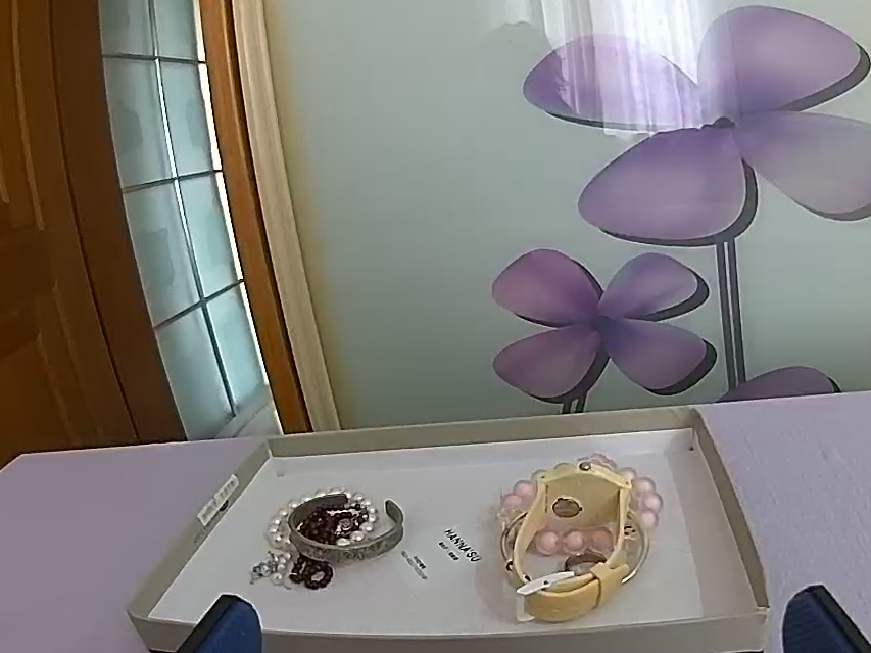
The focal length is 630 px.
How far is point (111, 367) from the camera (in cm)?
154.4
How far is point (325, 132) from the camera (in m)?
0.693
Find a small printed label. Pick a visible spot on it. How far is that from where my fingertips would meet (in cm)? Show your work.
Where the fingertips would meet: pixel (528, 589), depth ≈ 12.9 cm
Small printed label: pixel (431, 556), depth ≈ 32.5 cm
Forward = object depth - fingertip depth = 32.5 - 12.9 = 19.6 cm
Right of the fingertips ≈ -5.0 cm
Down from the fingertips ≈ 3.8 cm
Straight-line distance = sqrt(forward^2 + right^2 + down^2) = sqrt(19.6^2 + (-5.0)^2 + 3.8^2) = 20.6 cm
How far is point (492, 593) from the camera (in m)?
0.294
